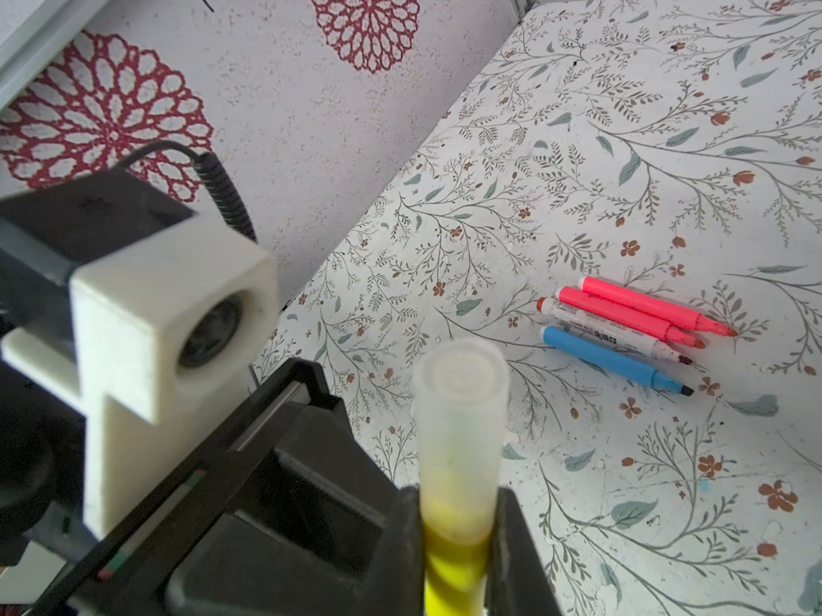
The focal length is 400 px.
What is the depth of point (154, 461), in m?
0.11
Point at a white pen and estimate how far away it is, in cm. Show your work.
Location: (628, 340)
Edge pixels: (537, 305), (687, 364)
Size in the image = √((687 − 537)² + (364 − 305)²) = 161 px
Real size ≈ 12.5 cm
Distance = focal length × real size / size in the image = 400 × 12.5 / 161 = 31.1 cm
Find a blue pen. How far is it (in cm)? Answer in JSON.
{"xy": [596, 355], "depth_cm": 32.2}
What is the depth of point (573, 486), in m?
0.30
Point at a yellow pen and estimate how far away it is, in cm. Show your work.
Location: (452, 512)
Edge pixels: (420, 493), (496, 493)
Size in the image = 496 − 420 = 76 px
Real size ≈ 1.4 cm
Distance = focal length × real size / size in the image = 400 × 1.4 / 76 = 7.4 cm
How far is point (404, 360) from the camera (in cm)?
44.0
